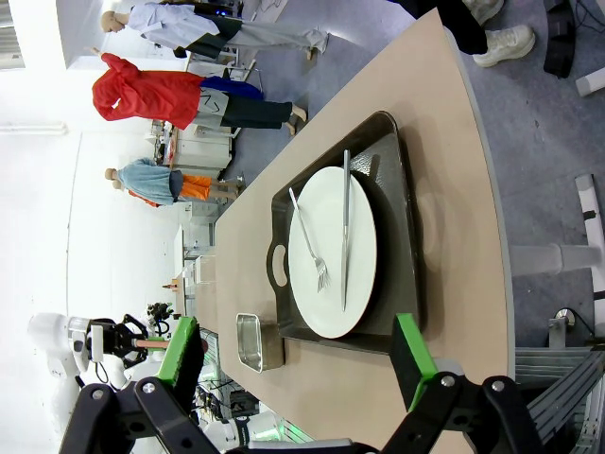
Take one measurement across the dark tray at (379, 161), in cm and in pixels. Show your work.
Real size ≈ 29.0 cm
Opposite edges: (332, 148), (349, 348)
Size in pixels = √((349 − 332)² + (348 − 148)²) = 201 px
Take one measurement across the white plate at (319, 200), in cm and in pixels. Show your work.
Real size ≈ 25.4 cm
Opposite edges: (332, 167), (332, 338)
Size in pixels = 338 − 167 = 171 px
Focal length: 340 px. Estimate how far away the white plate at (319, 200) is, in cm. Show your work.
Depth = focal length × real size / size in pixels = 340 × 25.4 / 171 = 50.5 cm
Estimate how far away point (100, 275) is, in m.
4.211
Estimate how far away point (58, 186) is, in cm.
406.7
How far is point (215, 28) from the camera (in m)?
1.727
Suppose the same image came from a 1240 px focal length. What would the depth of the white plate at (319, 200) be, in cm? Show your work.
Depth = focal length × real size / size in pixels = 1240 × 25.4 / 171 = 184.2 cm
